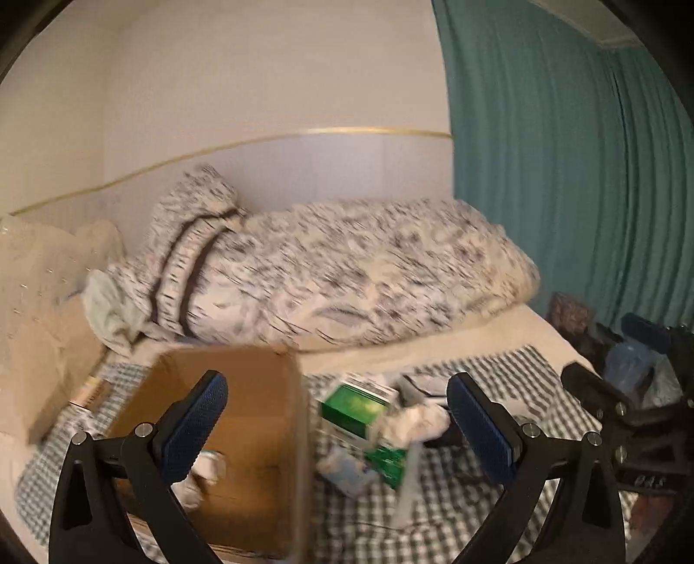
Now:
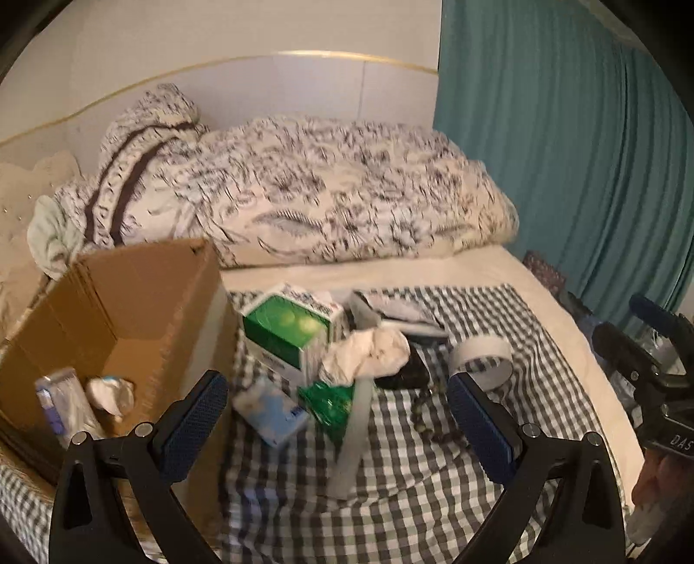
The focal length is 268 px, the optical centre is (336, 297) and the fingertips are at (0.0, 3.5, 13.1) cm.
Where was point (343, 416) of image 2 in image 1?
[400, 470]
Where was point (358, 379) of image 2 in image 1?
[411, 443]
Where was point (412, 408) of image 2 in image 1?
[451, 461]
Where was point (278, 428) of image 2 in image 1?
[352, 482]
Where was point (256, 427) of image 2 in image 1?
[334, 483]
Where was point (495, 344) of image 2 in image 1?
[519, 404]
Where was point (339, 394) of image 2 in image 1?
[397, 455]
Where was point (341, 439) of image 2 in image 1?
[399, 487]
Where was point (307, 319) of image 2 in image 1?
[370, 402]
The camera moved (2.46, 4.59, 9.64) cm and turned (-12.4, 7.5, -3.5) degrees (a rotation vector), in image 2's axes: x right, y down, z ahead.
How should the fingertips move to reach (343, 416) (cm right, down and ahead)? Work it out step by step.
In image 1: (400, 470)
Lens distortion: too large to triangulate
Estimated depth ≈ 25.7 cm
Right of the camera ≈ 0.7 cm
Down from the camera ≈ 12.2 cm
From the fingertips = (right, down, depth) - fingertips = (0.7, 12.2, 25.7) - (0.0, 3.5, 13.1) = (0.7, 8.7, 12.6) cm
Between the fingers? no
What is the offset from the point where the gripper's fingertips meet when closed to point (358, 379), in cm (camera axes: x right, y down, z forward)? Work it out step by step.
In image 1: (411, 443)
Lens distortion: too large to triangulate
Estimated depth ≈ 28.5 cm
Right of the camera ≈ 2.5 cm
Down from the camera ≈ 9.0 cm
From the fingertips = (right, down, depth) - fingertips = (2.5, 9.0, 28.5) - (0.0, 3.5, 13.1) = (2.5, 5.5, 15.4) cm
Between the fingers? no
